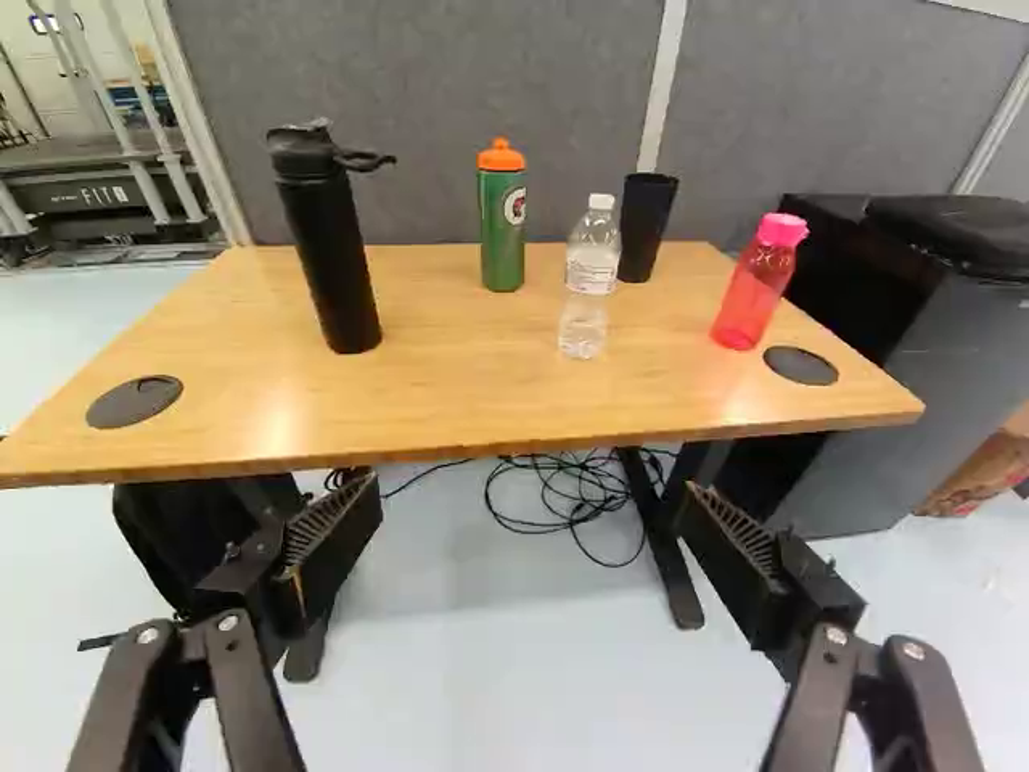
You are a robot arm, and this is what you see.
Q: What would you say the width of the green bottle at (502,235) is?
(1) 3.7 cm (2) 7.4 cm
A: (2) 7.4 cm
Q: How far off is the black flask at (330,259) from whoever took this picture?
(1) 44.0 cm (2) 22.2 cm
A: (1) 44.0 cm
